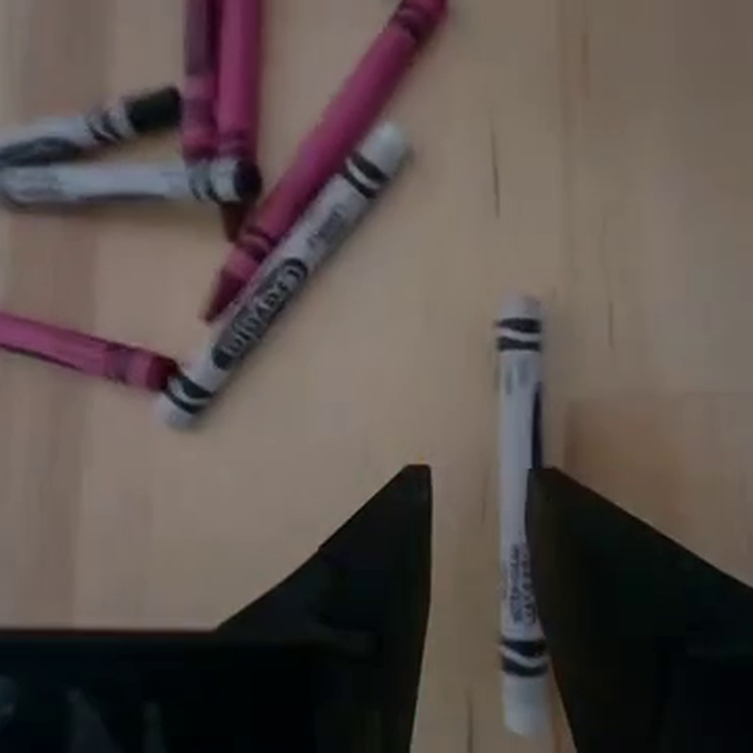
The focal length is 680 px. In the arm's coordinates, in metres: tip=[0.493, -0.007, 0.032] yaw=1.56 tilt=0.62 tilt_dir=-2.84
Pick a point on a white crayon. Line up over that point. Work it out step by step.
White crayon: pixel (528, 714)
Where the gripper would land: (504, 509)
Offset right in the picture: about 0.002 m
Offset up in the picture: about -0.039 m
Picture right, in the arm's axes = (cos(yaw), sin(yaw)) = (cos(1.56), sin(1.56)) = (0.011, 1.000)
Picture up, in the arm's axes = (-sin(yaw), cos(yaw)) = (-1.000, 0.011)
Move = offset right * picture right + offset up * picture up = 0.002 * (0.011, 1.000) + (-0.039) * (-1.000, 0.011) = (0.039, 0.002) m
Goal = tip + move = (0.493, -0.007) + (0.039, 0.002) = (0.532, -0.005) m
Length of the move = sqrt(0.039^2 + 0.002^2) = 0.039 m
Already lined up (within 0.02 m)? 0.039 >= 0.02, so no
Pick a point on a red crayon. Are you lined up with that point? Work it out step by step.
Red crayon: pixel (137, 367)
Where the gripper would land: (504, 509)
Offset right in the picture: about -0.080 m
Offset up in the picture: about 0.032 m
Picture right, in the arm's axes = (cos(yaw), sin(yaw)) = (cos(1.56), sin(1.56)) = (0.011, 1.000)
Picture up, in the arm's axes = (-sin(yaw), cos(yaw)) = (-1.000, 0.011)
Move = offset right * picture right + offset up * picture up = -0.080 * (0.011, 1.000) + 0.032 * (-1.000, 0.011) = (-0.033, -0.080) m
Goal = tip + move = (0.493, -0.007) + (-0.033, -0.080) = (0.460, -0.087) m
Length of the move = sqrt((-0.033)^2 + (-0.080)^2) = 0.087 m
Lined up (within 0.02 m)? 0.087 >= 0.02, so no
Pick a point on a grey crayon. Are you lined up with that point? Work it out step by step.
Grey crayon: pixel (57, 139)
Where the gripper would land: (504, 509)
Offset right in the picture: about -0.105 m
Offset up in the picture: about 0.090 m
Picture right, in the arm's axes = (cos(yaw), sin(yaw)) = (cos(1.56), sin(1.56)) = (0.011, 1.000)
Picture up, in the arm's axes = (-sin(yaw), cos(yaw)) = (-1.000, 0.011)
Move = offset right * picture right + offset up * picture up = -0.105 * (0.011, 1.000) + 0.090 * (-1.000, 0.011) = (-0.091, -0.104) m
Goal = tip + move = (0.493, -0.007) + (-0.091, -0.104) = (0.402, -0.111) m
Length of the move = sqrt((-0.091)^2 + (-0.104)^2) = 0.138 m
Lined up (within 0.02 m)? 0.138 >= 0.02, so no
